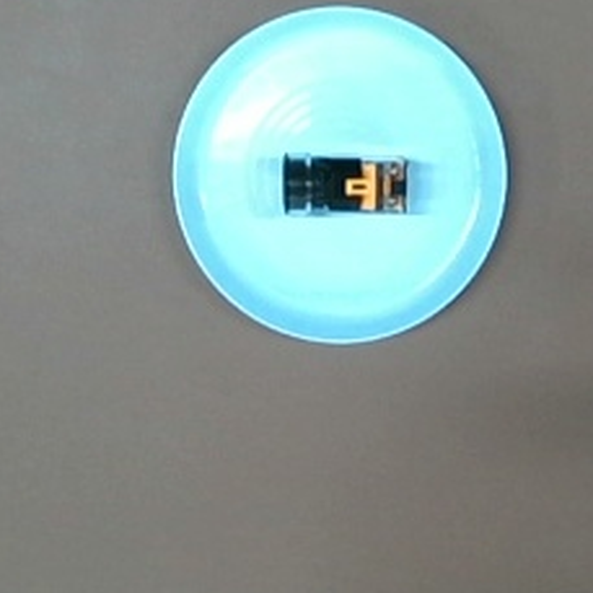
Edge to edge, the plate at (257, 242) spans 7.4 inches.
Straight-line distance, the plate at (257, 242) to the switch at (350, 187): 2.8 inches.
